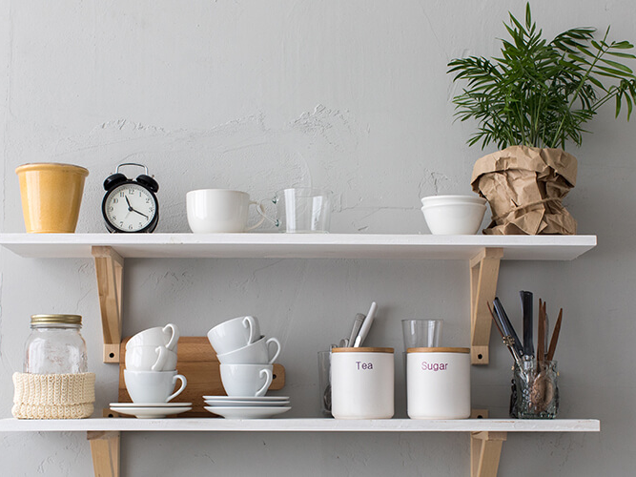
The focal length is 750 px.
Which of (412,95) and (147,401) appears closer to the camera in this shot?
(147,401)

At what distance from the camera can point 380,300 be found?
4.56 feet

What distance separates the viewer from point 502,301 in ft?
4.59

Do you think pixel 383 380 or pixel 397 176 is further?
pixel 397 176

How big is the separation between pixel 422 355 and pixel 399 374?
16 cm

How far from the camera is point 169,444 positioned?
1.35 m

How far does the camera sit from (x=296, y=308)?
1.38 m

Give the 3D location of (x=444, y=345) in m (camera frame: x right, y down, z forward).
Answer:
(0.23, 0.20, 1.37)

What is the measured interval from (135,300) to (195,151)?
0.30 meters

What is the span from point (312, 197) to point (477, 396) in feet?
1.58

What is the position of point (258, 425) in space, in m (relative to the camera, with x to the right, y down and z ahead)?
(-0.09, 0.29, 1.16)

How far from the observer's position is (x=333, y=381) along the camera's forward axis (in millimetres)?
1217

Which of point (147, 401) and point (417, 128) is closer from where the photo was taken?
point (147, 401)

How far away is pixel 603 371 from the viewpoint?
138 cm

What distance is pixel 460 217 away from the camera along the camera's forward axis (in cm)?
123

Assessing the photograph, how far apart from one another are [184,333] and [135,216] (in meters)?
0.24

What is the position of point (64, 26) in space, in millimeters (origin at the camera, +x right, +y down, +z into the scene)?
(-483, -404, 1425)

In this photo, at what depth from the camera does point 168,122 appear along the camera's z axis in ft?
4.64

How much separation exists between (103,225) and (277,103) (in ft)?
1.31

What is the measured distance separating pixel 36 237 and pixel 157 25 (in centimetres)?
49

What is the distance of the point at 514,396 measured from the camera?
1.27 meters
